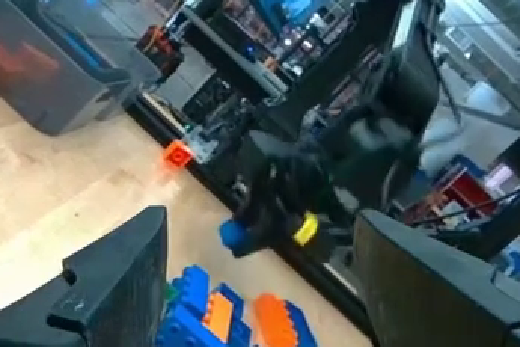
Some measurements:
so is the blue block located at [189, 344] left of the tool tip or what

Yep

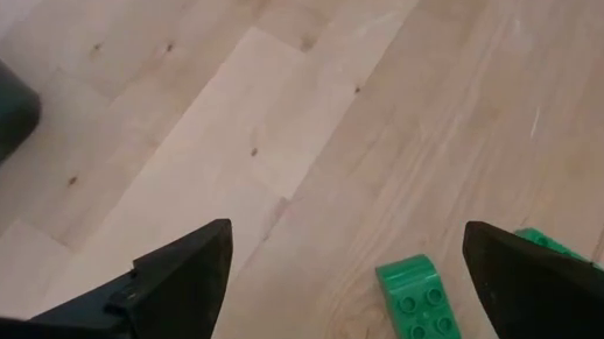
so is the green block located at [422, 318] left of the tool tip or what

Nope

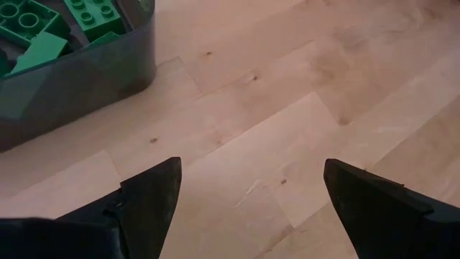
so is the bright green block located at [48, 46] left of the tool tip or what

Yep

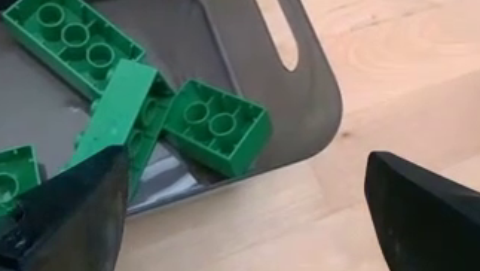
so is the green block located at [57, 24] left of the tool tip or what

Yep

